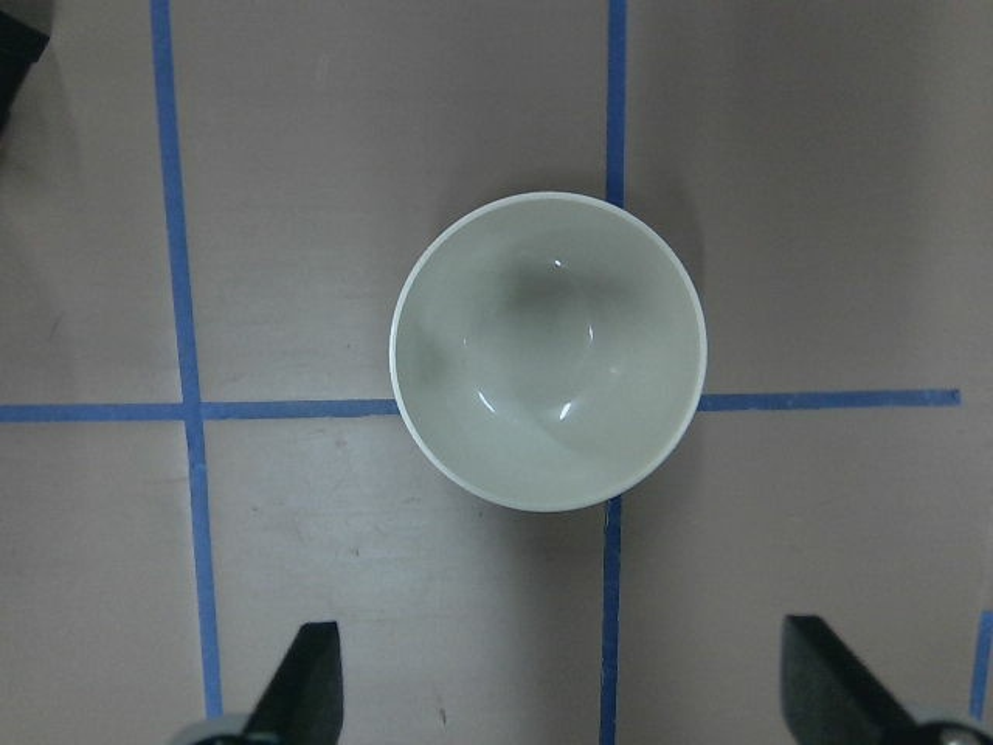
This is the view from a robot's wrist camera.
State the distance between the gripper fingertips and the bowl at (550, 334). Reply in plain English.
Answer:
Measured from the fingertips, the bowl at (550, 334) is 26.4 cm away.
